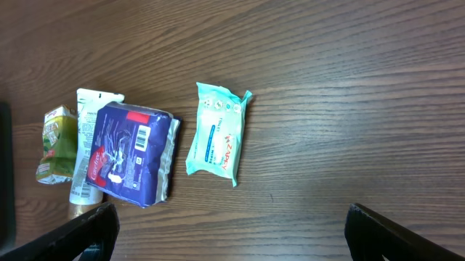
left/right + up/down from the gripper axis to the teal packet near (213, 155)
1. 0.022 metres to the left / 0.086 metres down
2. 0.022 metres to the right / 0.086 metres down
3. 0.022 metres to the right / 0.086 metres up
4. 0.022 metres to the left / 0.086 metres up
1. 0.022 metres to the left / 0.086 metres down

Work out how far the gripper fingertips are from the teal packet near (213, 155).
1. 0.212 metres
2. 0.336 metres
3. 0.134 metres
1. 0.212 metres

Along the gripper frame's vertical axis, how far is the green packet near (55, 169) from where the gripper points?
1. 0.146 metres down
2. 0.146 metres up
1. 0.146 metres down

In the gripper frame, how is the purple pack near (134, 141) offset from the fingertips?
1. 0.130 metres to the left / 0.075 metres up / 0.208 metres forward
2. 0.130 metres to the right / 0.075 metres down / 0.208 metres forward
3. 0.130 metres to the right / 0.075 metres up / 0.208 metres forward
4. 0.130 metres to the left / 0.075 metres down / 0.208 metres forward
4. 0.130 metres to the left / 0.075 metres down / 0.208 metres forward

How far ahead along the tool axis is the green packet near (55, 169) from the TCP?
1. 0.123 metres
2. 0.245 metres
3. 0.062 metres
2. 0.245 metres

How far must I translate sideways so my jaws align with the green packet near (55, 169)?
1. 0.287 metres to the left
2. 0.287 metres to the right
1. 0.287 metres to the left

